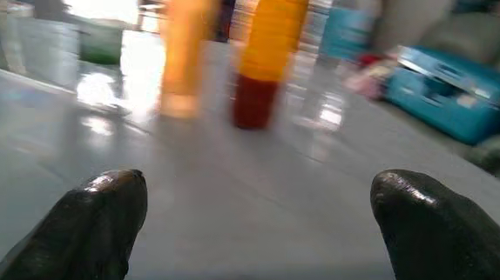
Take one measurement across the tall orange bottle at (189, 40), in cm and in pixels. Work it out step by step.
True size ≈ 4.6 cm
Endpoints: (163, 38), (206, 42)
Size in pixels = √((206 - 163)² + (42 - 38)²) = 43 px
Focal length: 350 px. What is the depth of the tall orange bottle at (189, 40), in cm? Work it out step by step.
Distance = focal length × true size / size in pixels = 350 × 4.6 / 43 = 37.4 cm
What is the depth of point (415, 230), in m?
0.080
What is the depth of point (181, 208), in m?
0.258
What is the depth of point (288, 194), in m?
0.305
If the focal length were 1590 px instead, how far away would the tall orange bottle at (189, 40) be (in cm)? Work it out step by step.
Distance = focal length × true size / size in pixels = 1590 × 4.6 / 43 = 170.1 cm
